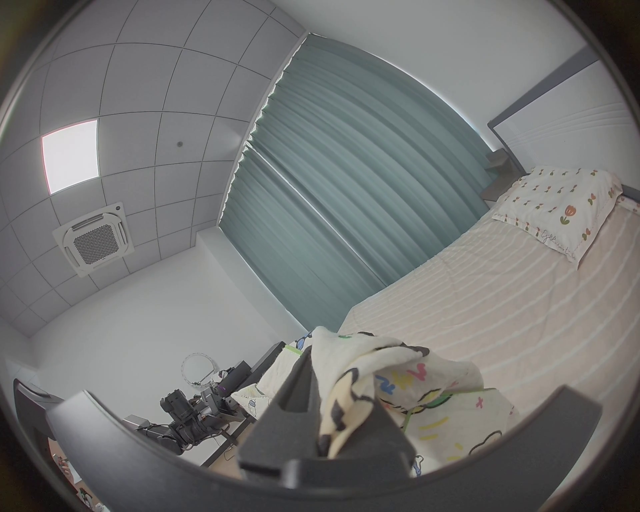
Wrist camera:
So how far away from us is the point at (425, 330) in this picture?
A: 1.0 m
B: 0.7 m
B

Find the depth of the point at (440, 236).
A: 0.8 m
B: 0.5 m
C: 1.4 m
C

Depth of the point at (175, 258) minus depth of the point at (206, 137)?
A: 1.8 m
B: 1.0 m
B

Identify the one closer to the camera: the point at (236, 321) or the point at (436, 149).
A: the point at (436, 149)
B: the point at (236, 321)
A

